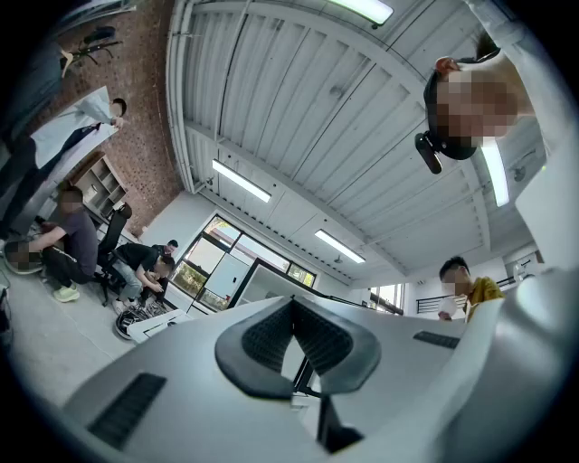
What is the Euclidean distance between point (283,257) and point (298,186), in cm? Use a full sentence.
The distance separating point (283,257) and point (298,186) is roughly 239 centimetres.
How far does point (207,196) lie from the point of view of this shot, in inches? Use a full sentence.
From where the picture was taken, point (207,196) is about 131 inches away.
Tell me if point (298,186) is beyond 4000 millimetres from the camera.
Nope
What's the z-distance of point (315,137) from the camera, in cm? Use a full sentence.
The distance between the lens and point (315,137) is 148 centimetres.
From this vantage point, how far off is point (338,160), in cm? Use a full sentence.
In this image, the depth of point (338,160) is roughly 160 centimetres.
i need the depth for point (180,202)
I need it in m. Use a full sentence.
Point (180,202) is at a depth of 3.07 metres.
